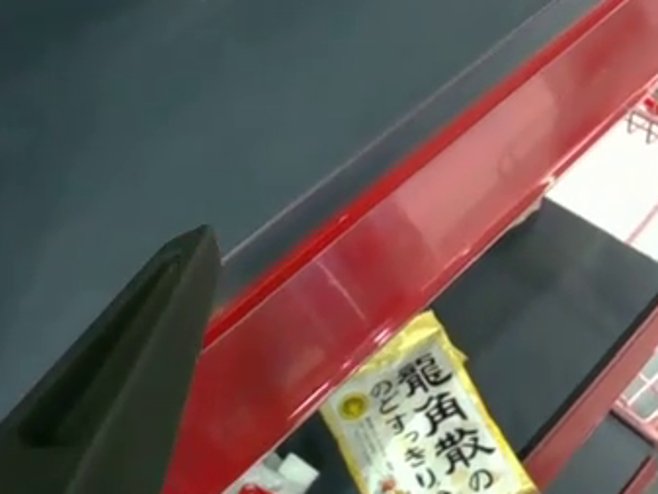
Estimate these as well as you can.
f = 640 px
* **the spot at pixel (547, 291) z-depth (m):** 0.607
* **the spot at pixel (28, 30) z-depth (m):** 0.266
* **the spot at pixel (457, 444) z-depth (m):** 0.511
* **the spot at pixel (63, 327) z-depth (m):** 0.161
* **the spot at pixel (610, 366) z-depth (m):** 0.547
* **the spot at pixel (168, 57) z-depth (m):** 0.227
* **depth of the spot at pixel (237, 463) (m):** 0.166
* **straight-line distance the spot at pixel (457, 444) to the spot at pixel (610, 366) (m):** 0.163
